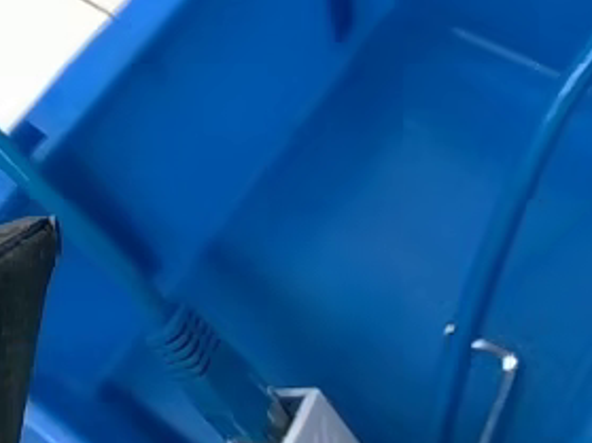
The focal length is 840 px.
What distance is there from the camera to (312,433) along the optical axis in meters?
0.16

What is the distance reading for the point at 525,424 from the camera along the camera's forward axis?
18.5cm

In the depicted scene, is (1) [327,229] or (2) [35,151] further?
(1) [327,229]

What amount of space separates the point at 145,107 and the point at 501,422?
4.04 inches

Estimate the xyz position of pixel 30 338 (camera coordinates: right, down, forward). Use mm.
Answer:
(-29, 13, 91)

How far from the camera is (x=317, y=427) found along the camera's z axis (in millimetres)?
158

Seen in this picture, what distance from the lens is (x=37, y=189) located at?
144mm

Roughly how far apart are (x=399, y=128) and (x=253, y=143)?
1.65 inches

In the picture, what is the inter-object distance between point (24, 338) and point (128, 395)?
0.395ft

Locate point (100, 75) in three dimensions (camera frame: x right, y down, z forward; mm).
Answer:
(-38, -28, 158)

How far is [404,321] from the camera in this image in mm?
208

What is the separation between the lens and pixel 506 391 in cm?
19.0

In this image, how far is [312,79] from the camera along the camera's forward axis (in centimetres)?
22.7

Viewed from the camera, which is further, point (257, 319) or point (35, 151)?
point (257, 319)

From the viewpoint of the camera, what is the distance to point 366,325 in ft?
0.69

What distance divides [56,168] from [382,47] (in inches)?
4.61

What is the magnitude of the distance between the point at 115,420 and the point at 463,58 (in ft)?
0.44

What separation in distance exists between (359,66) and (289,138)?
0.098 feet

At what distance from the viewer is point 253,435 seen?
6.03 inches

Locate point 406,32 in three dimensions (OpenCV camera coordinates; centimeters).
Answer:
(3.2, -5.5, 24.1)
